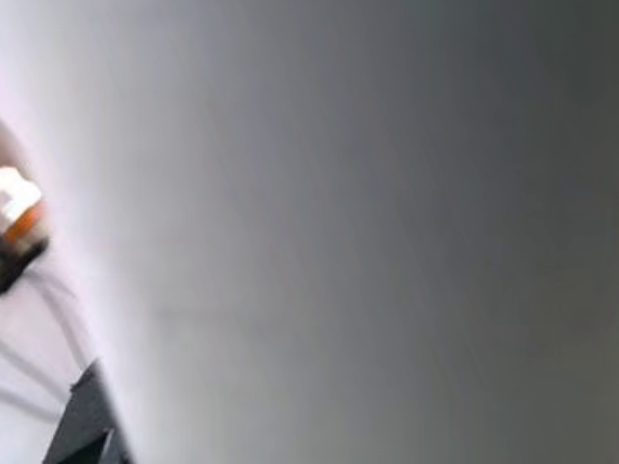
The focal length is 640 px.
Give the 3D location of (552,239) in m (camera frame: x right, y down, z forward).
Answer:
(0.018, 0.000, 0.048)

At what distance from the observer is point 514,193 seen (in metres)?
0.05

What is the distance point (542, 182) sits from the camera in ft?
0.15

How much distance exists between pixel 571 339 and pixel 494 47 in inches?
0.99

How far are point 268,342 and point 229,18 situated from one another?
0.03 metres

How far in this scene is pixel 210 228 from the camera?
0.164 feet

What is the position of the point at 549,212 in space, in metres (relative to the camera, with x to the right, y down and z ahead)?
(0.017, -0.001, 0.046)

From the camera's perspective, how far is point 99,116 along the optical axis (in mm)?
49

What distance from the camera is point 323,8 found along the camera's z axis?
4.1 centimetres

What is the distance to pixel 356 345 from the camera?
0.169ft

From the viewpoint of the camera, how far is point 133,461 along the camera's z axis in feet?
0.21

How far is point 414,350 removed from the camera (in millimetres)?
51

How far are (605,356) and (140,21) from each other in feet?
0.15

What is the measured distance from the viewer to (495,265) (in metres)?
0.05

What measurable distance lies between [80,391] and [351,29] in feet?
0.19

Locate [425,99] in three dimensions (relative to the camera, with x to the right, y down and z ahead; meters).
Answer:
(0.008, -0.009, 0.042)

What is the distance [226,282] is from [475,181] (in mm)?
21

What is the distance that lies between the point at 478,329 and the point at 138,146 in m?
0.03
